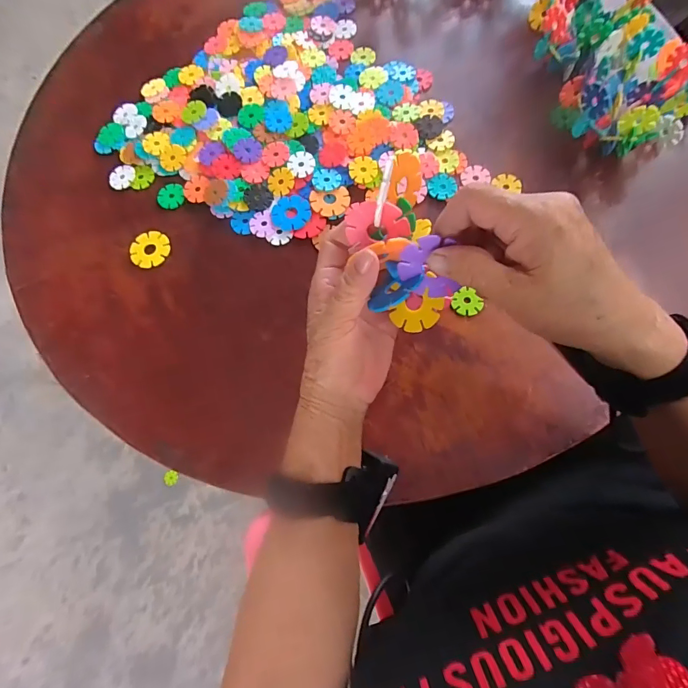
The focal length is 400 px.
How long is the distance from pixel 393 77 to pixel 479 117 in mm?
112

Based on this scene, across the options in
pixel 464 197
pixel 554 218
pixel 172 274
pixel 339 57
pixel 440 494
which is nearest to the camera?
pixel 554 218

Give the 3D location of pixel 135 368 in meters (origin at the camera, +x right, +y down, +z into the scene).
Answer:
(-0.205, 0.024, 0.391)

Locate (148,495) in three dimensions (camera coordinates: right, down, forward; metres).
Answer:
(-0.429, 0.332, 0.868)

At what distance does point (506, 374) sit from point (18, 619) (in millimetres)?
1068

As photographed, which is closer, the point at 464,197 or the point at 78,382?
the point at 464,197

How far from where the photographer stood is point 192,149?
45.7 centimetres

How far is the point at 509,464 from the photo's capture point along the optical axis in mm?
347

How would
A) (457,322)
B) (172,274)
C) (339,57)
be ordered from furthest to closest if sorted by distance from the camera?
1. (339,57)
2. (172,274)
3. (457,322)

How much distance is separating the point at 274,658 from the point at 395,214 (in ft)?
0.93

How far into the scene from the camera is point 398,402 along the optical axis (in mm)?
368

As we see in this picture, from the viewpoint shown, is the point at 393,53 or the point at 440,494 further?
the point at 393,53

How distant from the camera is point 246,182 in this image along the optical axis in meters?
0.44

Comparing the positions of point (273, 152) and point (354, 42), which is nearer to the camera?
point (273, 152)

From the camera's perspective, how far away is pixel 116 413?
1.245 feet

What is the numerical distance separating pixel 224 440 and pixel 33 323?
24.3cm

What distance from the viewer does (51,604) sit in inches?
32.28

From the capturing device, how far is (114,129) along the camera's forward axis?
1.560 ft

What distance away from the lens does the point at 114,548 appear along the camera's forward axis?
0.85 metres

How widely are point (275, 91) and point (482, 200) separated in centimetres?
37.4

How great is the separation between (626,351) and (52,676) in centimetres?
111.7

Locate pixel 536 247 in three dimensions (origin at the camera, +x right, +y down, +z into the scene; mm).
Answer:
(95, -48, 197)

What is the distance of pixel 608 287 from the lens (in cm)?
19.8
